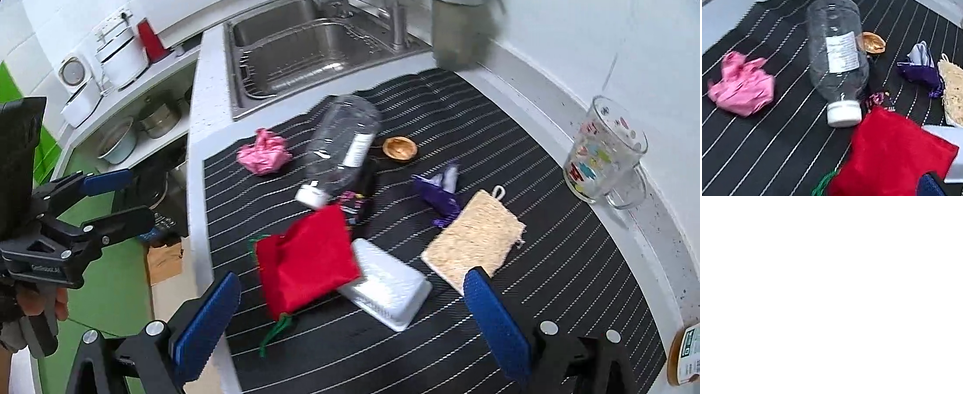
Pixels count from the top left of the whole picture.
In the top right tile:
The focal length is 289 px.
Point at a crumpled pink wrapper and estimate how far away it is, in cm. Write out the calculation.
Position in the image: (742, 91)
Endpoints: (720, 79), (774, 93)
Size in the image = √((774 − 720)² + (93 − 79)²) = 56 px
True size ≈ 5.0 cm
Distance = focal length × true size / size in the image = 289 × 5.0 / 56 = 25.8 cm
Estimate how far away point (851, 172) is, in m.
0.230
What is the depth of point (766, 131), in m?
0.261
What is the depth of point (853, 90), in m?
0.262
